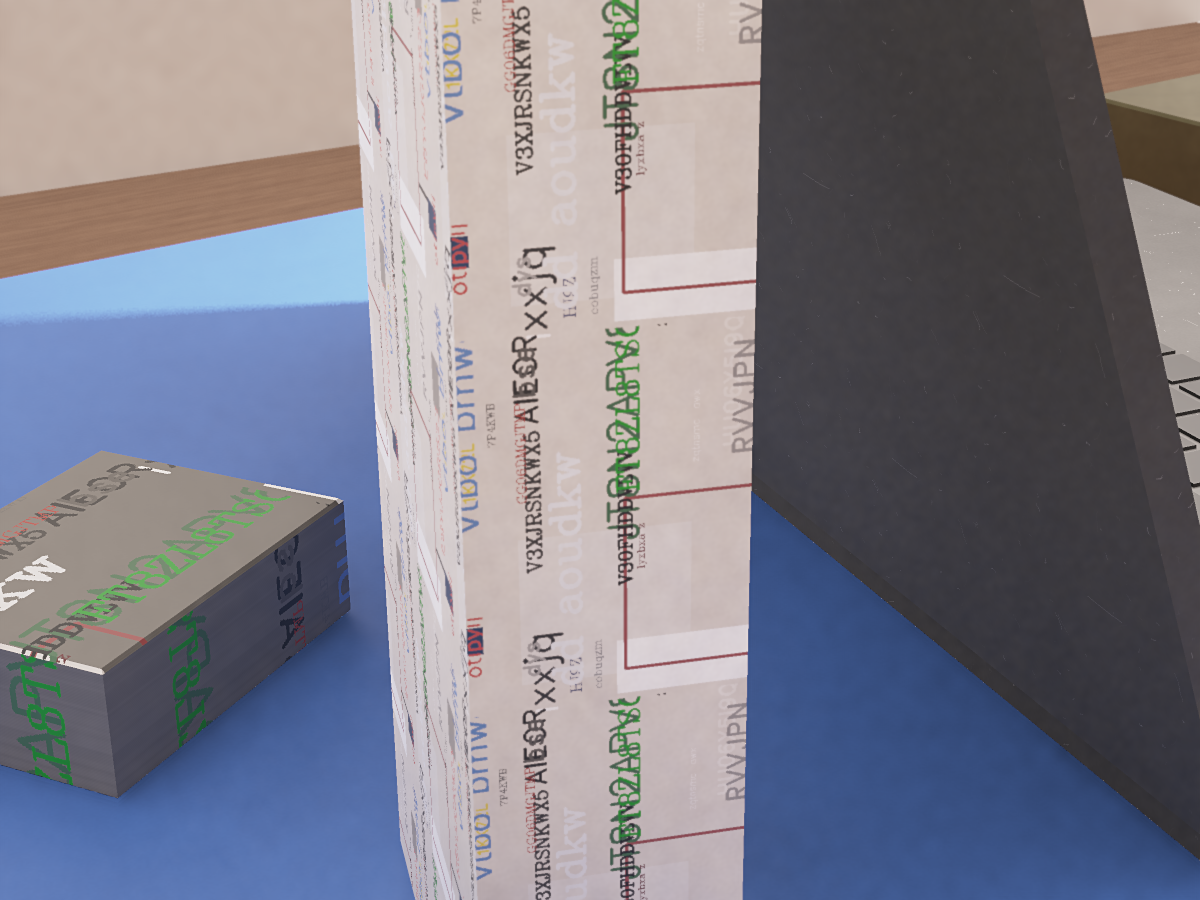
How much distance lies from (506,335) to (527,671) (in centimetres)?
4.7

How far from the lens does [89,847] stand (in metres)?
0.378

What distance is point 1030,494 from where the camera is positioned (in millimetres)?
359

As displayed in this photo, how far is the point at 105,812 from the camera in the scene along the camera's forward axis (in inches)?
15.31

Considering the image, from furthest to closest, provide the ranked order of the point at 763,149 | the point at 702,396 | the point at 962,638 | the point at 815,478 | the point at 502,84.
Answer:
the point at 815,478 → the point at 962,638 → the point at 763,149 → the point at 702,396 → the point at 502,84

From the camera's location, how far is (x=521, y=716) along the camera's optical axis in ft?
0.869

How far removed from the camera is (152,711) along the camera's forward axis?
398 millimetres

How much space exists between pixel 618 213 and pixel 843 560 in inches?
9.76

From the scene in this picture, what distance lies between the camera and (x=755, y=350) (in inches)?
18.15

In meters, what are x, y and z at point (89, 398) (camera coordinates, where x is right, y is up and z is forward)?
(-0.148, 0.015, 0.585)

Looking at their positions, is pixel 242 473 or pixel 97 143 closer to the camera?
pixel 242 473

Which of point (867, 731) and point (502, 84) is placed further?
point (867, 731)

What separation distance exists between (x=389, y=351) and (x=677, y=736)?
8.0cm

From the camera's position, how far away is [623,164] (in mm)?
238

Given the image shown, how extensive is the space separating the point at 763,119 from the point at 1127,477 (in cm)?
10.8

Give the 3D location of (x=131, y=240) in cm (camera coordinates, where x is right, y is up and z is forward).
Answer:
(-87.5, 39.1, 377.8)

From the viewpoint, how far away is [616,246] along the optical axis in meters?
0.242
